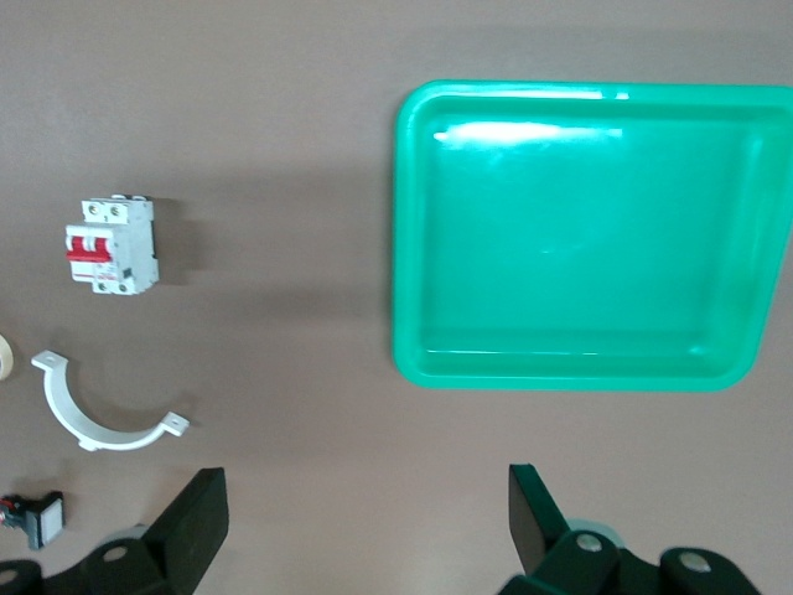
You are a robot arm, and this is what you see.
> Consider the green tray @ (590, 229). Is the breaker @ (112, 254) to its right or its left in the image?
left
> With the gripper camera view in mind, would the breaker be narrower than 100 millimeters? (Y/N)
Y
